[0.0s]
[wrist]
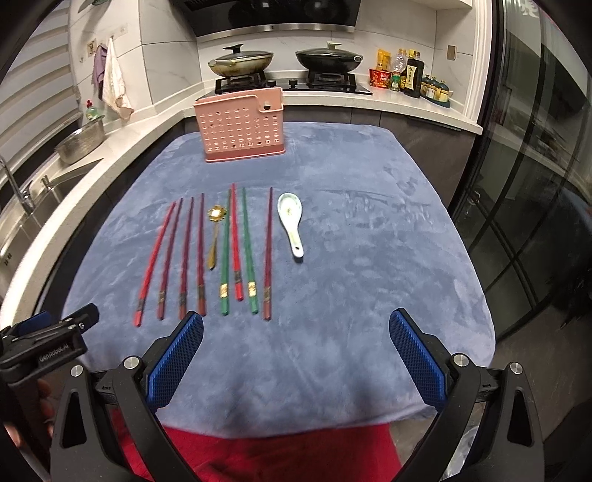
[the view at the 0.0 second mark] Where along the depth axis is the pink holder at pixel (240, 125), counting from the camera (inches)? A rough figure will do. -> 16
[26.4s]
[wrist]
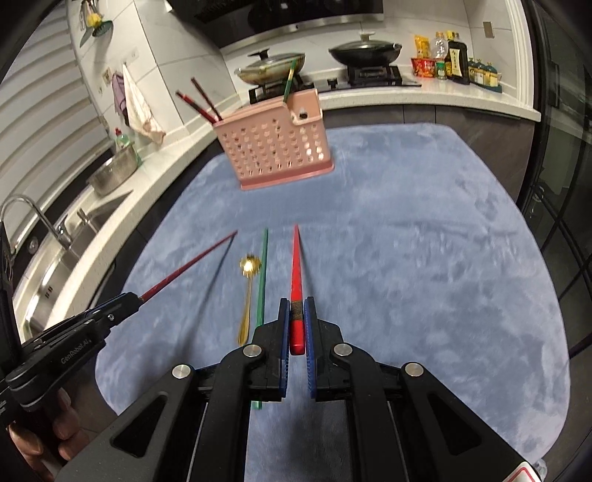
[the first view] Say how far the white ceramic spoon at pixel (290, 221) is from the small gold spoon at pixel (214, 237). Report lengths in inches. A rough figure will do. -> 5
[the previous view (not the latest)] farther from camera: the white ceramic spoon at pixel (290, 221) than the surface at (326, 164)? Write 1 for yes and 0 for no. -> 0
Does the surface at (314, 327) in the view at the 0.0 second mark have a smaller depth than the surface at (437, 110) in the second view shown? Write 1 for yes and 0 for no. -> 1
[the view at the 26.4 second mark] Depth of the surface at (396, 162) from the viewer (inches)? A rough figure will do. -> 14
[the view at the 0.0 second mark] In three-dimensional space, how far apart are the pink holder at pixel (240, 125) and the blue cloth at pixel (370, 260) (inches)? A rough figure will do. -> 14
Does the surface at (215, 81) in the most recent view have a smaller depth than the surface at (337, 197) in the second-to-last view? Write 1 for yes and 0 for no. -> 0
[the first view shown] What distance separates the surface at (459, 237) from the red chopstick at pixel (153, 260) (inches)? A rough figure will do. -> 19
